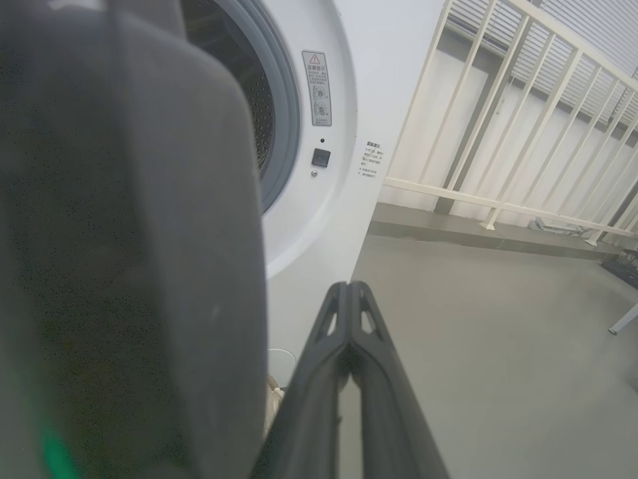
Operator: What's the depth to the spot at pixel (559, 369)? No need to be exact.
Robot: 91 centimetres
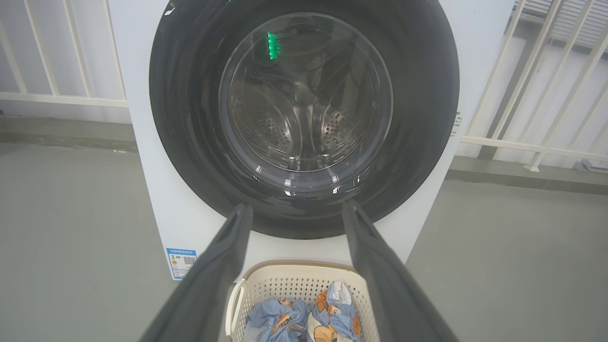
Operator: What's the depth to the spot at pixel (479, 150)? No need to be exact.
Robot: 156 centimetres
